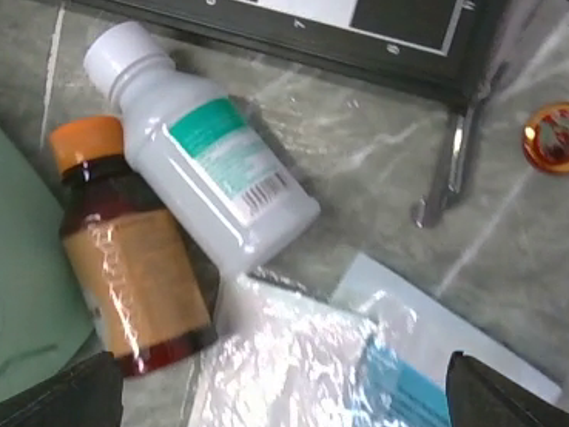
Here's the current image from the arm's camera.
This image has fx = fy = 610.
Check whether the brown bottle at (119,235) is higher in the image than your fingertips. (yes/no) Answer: yes
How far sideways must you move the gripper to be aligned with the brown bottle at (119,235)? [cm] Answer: left: 6.3 cm
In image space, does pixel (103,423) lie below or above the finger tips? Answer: below
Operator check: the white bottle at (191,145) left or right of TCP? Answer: left
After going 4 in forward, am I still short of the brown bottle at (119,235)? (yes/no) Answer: no
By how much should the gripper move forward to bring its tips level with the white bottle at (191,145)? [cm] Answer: 9.2 cm
